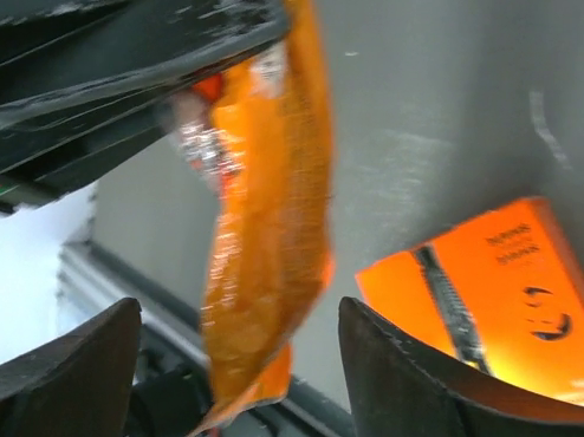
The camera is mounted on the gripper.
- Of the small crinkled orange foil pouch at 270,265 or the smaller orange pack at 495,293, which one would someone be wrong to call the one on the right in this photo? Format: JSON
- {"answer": "the small crinkled orange foil pouch"}
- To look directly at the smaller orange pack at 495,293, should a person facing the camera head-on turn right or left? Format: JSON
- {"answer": "left"}
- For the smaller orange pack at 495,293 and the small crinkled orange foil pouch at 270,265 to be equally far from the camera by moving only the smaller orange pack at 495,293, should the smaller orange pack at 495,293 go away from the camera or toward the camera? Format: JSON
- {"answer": "toward the camera"}
